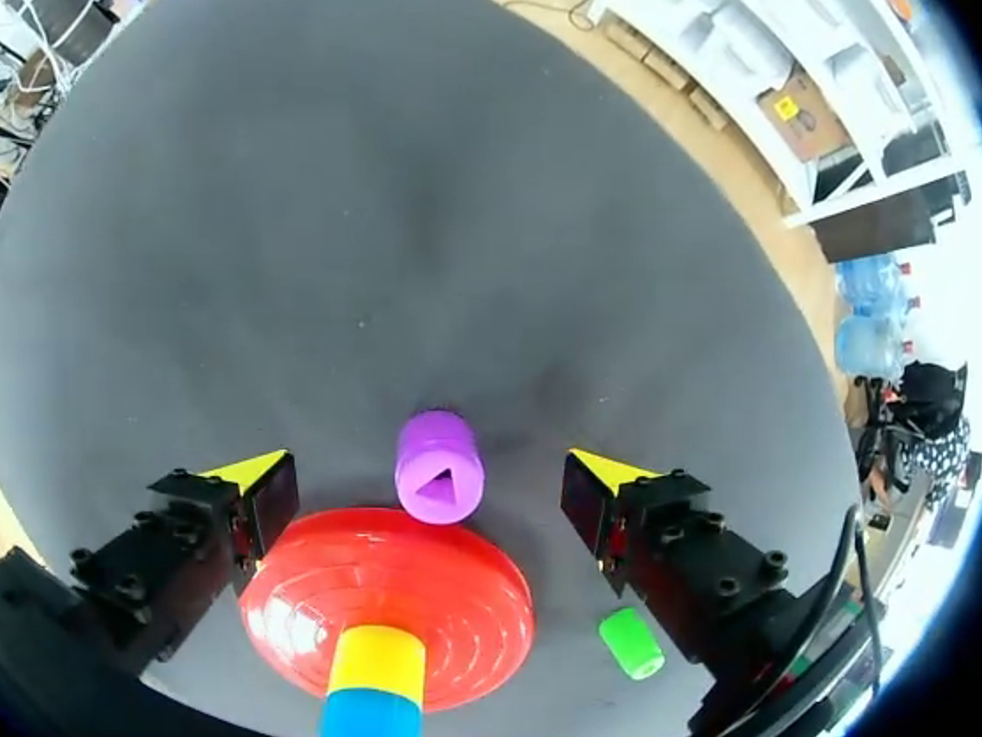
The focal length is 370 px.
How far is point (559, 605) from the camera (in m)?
0.168
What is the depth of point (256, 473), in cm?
9.0
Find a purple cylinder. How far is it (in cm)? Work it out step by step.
Location: (438, 475)
Edge pixels: (397, 467), (482, 467)
Span in pixels = 482 - 397 = 85 px
Physical span ~ 2.8 cm
Distance from the camera = focal length * physical span / span in pixels = 370 * 2.8 / 85 = 12.2 cm
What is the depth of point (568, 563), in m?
0.169
